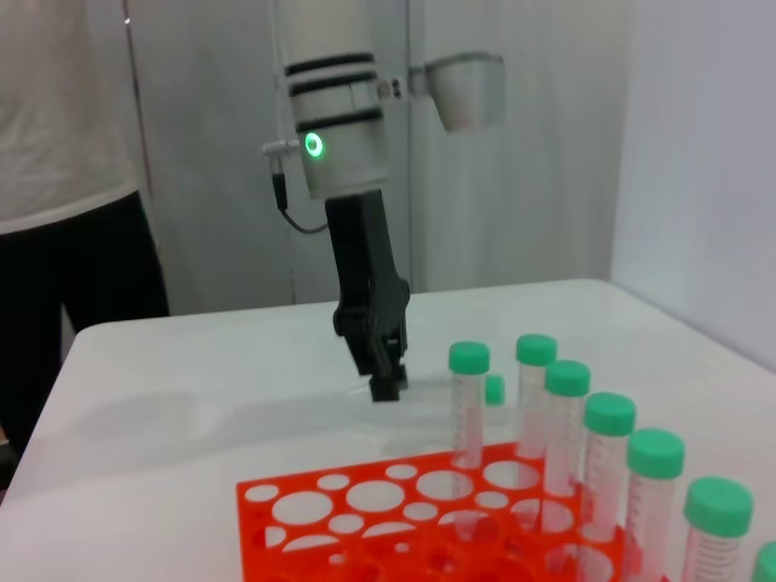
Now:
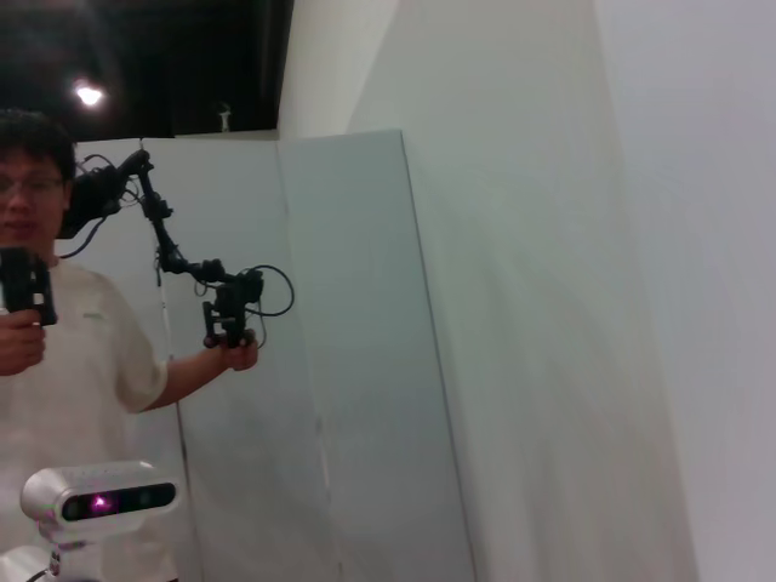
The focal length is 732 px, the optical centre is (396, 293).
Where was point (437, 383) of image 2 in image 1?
[399, 49]
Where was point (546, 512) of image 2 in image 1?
[486, 179]
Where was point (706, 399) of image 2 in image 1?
[664, 58]
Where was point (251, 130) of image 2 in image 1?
out of view
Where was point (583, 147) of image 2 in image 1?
out of view
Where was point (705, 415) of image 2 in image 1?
[658, 74]
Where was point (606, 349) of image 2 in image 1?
[579, 17]
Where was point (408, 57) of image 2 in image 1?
out of view
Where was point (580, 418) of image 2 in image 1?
[537, 89]
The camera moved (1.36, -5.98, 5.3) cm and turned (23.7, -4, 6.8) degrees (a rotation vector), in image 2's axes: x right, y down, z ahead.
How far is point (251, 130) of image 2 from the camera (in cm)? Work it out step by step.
In image 1: out of view, so can't triangulate
Depth by eye ≈ 452.8 cm
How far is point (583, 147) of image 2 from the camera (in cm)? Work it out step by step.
In image 1: out of view, so can't triangulate
Depth by eye ≈ 112.0 cm
